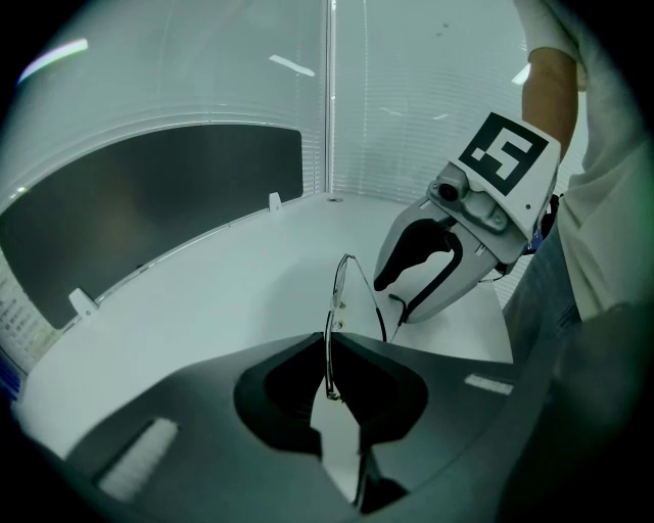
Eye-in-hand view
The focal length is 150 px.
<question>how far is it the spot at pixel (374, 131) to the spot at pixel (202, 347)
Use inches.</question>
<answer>31.9 inches</answer>
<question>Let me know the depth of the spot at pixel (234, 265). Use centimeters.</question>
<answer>24.4 centimeters</answer>
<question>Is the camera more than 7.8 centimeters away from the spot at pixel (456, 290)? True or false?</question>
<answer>true</answer>
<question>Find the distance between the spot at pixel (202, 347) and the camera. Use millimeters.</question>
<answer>126 millimeters</answer>
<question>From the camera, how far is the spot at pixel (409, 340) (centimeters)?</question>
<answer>14.5 centimeters</answer>
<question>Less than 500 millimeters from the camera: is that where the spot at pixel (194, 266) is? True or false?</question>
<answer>true</answer>
